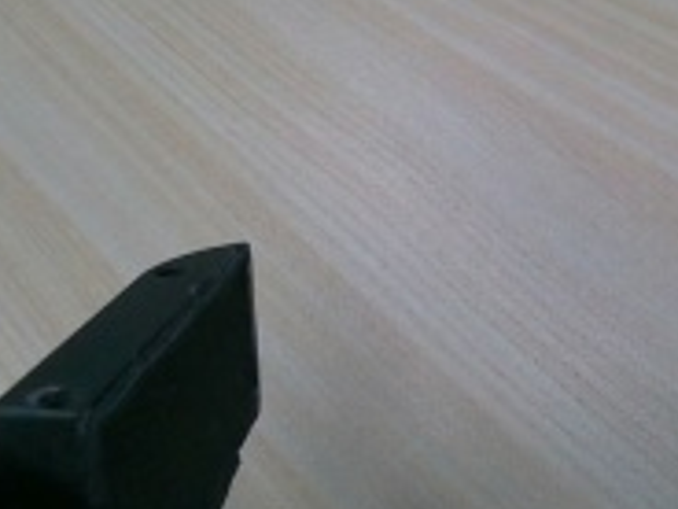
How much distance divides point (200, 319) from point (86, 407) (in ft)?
0.060

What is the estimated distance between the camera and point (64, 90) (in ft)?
0.596

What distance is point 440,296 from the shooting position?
13.9cm

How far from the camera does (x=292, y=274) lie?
0.147 m

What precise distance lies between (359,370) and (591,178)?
0.056 meters

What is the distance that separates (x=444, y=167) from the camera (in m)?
0.153

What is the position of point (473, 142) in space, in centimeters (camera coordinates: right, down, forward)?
(2.7, -2.2, 15.5)

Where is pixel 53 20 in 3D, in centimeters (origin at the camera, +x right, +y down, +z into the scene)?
(-6.3, -5.3, 19.4)

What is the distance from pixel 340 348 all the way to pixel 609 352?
4.5 centimetres

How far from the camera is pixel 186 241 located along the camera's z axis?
6.12 inches

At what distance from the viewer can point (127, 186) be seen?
16.4cm

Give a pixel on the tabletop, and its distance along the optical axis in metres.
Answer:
(536, 64), 0.163 metres

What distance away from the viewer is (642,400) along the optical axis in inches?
4.83

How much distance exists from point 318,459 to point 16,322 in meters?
0.061

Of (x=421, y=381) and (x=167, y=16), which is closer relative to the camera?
(x=421, y=381)

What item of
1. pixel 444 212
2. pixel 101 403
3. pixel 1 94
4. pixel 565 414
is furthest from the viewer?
pixel 1 94

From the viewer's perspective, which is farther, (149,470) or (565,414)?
(565,414)

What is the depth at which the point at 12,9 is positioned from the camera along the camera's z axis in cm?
19.8
